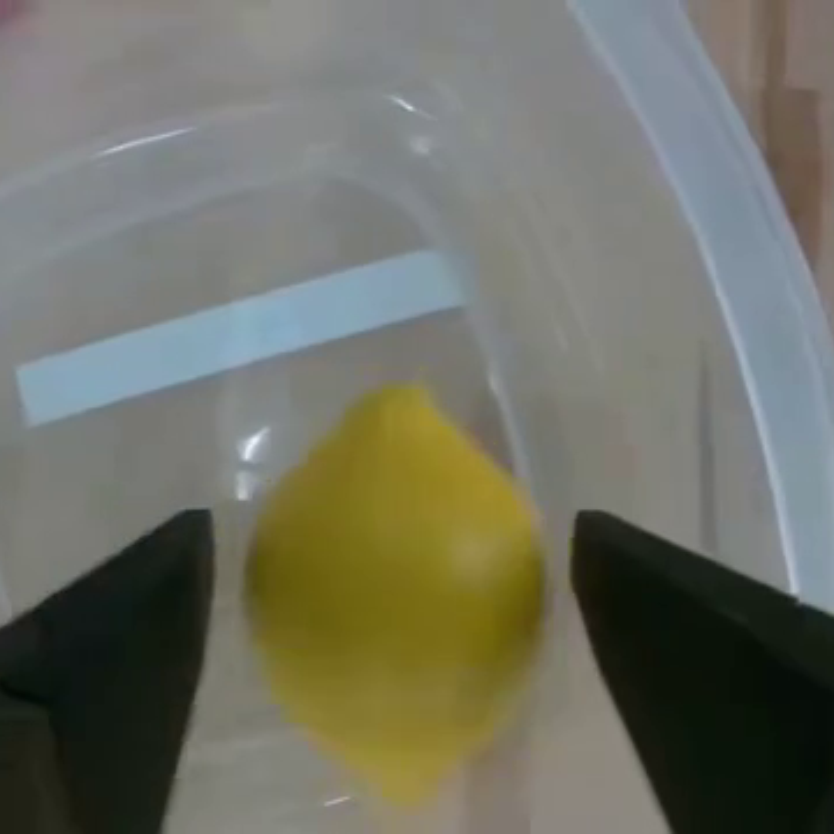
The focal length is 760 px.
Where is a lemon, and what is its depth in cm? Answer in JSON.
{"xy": [397, 587], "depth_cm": 10.0}
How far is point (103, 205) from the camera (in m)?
0.150
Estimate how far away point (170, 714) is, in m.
0.085
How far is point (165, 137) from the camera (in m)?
0.149
